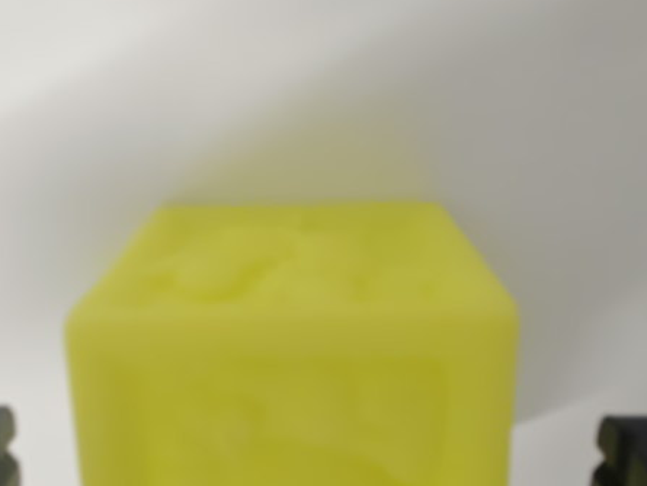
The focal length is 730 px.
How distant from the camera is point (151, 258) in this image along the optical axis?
0.108 metres

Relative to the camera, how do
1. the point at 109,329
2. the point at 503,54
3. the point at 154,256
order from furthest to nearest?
the point at 503,54, the point at 154,256, the point at 109,329

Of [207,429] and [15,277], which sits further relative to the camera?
[15,277]

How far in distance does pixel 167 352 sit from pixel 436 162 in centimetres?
6.8

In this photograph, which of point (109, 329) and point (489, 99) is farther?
point (489, 99)

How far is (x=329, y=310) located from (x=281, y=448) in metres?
0.018

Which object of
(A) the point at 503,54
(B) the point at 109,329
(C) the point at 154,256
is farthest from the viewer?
(A) the point at 503,54

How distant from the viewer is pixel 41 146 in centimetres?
13.3

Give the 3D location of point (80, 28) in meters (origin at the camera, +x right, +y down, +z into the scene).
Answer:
(-0.042, -0.037, 0.127)

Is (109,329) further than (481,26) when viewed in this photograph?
No

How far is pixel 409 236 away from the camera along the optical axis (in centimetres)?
11.7

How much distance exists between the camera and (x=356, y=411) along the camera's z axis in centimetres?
9.0

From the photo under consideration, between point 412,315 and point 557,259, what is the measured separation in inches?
2.47

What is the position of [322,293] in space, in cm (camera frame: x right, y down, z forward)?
(0.0, 0.6, 9.4)

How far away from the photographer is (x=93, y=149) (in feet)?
0.437

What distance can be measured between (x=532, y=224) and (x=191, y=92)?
6.7 centimetres

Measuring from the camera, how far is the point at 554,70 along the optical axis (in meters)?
0.131

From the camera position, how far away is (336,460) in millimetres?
91

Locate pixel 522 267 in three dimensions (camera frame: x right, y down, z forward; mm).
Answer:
(38, 5, 141)

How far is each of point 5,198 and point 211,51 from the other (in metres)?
0.047

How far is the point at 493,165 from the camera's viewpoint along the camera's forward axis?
0.135 metres

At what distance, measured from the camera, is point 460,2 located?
0.127 metres

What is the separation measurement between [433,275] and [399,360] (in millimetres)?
16
